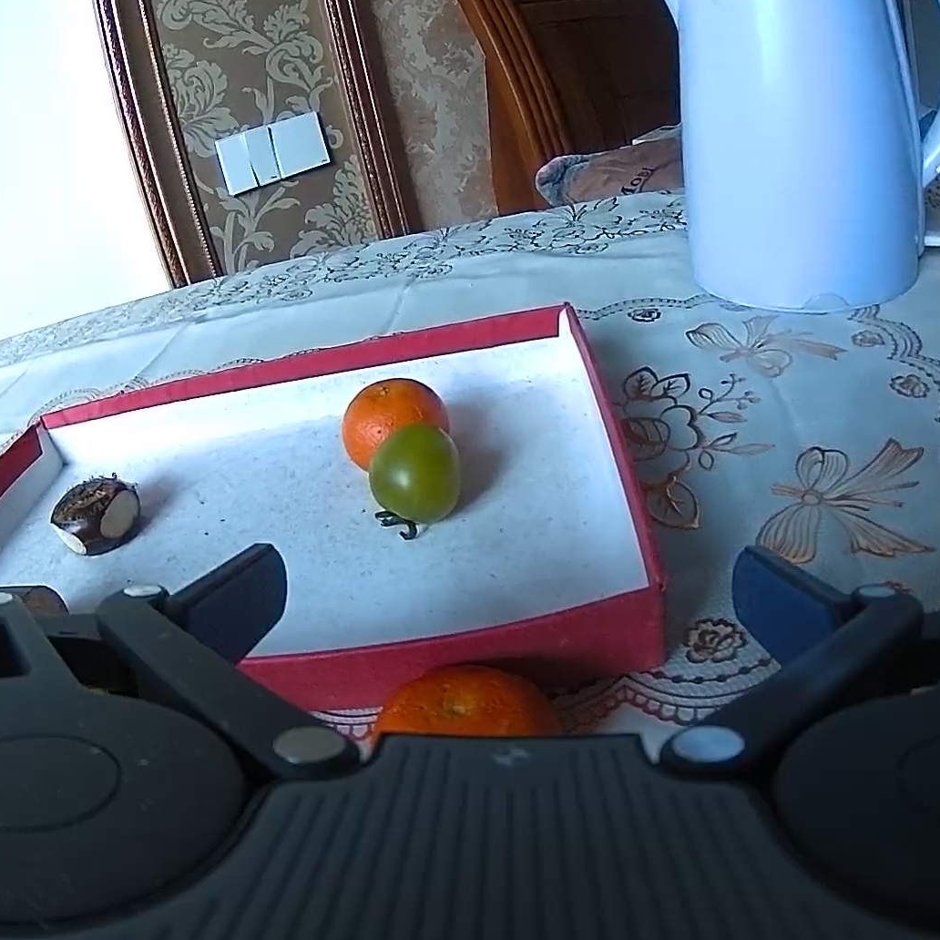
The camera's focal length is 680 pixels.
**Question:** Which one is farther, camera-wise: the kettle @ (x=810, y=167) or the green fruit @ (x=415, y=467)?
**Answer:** The kettle

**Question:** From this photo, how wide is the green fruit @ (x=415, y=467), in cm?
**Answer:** 3.3cm

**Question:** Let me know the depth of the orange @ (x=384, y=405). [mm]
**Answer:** 266mm

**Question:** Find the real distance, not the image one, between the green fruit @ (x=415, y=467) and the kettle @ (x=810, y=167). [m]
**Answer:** 0.256m

